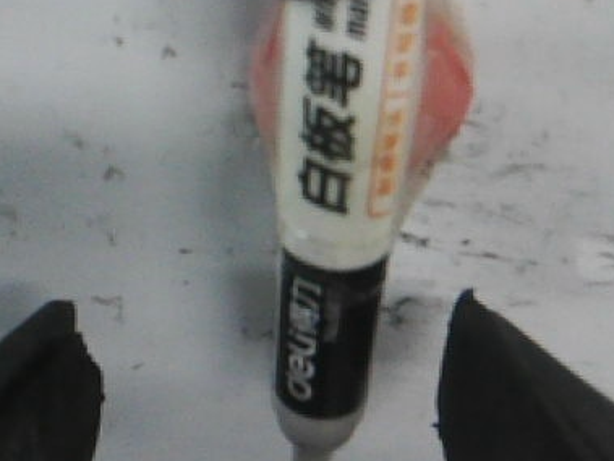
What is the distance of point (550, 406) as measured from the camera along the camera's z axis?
0.299 ft

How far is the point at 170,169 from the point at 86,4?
0.03 metres

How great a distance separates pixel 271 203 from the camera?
0.420ft

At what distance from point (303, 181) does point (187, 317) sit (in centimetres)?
5.7

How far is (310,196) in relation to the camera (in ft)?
0.32

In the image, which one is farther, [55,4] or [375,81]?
[55,4]

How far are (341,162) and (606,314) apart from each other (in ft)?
0.23

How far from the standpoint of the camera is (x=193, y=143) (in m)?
0.12

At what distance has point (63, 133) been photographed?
0.398 ft

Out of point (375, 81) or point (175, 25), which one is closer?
point (375, 81)

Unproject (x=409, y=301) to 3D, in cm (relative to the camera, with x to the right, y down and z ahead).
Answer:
(1.8, 1.2, 13.9)

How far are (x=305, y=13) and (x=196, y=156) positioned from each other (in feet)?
0.14

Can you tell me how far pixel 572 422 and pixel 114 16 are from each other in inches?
3.06

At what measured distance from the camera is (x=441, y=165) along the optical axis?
4.79 inches

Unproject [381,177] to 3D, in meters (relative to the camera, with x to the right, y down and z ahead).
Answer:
(0.009, -0.006, 0.094)

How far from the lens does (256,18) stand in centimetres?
10.8

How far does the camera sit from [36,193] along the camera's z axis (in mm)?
129

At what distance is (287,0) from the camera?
0.09 metres

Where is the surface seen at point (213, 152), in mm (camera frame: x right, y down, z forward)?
(-15, -12, 122)

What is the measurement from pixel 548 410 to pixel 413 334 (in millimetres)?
53

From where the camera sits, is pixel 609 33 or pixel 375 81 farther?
pixel 609 33
